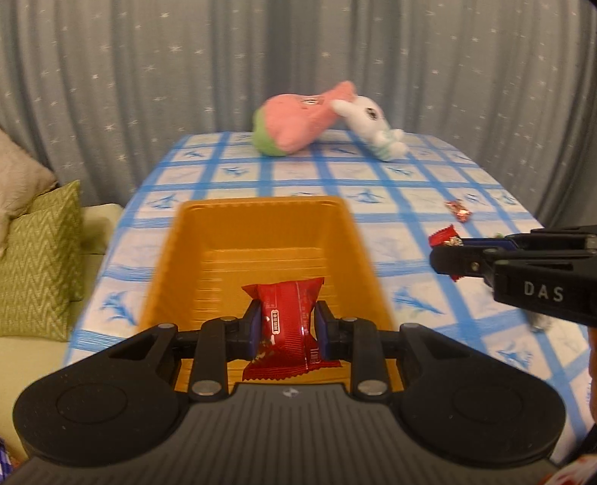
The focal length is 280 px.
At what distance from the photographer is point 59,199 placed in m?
0.625

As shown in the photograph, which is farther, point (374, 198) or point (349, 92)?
point (349, 92)

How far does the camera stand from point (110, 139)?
0.719 m

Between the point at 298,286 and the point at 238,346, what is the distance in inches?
2.51

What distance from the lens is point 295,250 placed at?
14.89 inches

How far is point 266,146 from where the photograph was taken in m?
0.568

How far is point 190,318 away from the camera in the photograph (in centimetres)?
28.0

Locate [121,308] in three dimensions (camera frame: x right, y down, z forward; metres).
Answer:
(-0.209, 0.079, 0.284)

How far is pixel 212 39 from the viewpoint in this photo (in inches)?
23.75

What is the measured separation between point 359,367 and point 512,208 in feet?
2.027

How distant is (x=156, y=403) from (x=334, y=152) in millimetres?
648

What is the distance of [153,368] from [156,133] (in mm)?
891

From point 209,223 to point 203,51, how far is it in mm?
580

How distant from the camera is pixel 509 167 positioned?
96.8 cm

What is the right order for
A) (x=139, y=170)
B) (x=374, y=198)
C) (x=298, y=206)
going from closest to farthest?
(x=298, y=206) → (x=374, y=198) → (x=139, y=170)

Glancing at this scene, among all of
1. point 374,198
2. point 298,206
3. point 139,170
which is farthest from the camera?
point 139,170

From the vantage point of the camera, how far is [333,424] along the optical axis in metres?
0.050

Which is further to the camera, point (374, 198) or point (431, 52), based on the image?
point (431, 52)

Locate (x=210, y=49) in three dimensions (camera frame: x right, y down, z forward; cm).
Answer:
(-23.7, -52.6, 61.6)

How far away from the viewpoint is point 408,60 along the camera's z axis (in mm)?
641

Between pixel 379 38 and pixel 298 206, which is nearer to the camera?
pixel 298 206

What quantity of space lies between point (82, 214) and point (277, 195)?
2.386 feet

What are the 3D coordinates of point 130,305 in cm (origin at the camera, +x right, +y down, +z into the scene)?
(-19.8, 7.6, 28.9)
